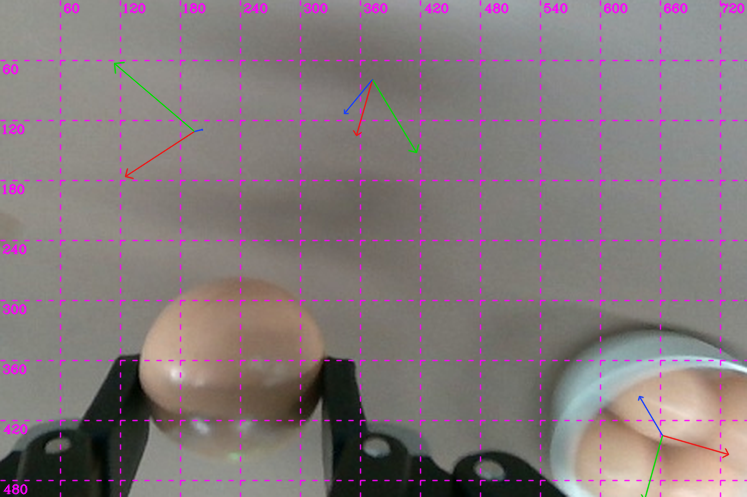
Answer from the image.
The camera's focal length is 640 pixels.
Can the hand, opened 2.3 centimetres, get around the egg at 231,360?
No
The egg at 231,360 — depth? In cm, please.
13.7 centimetres
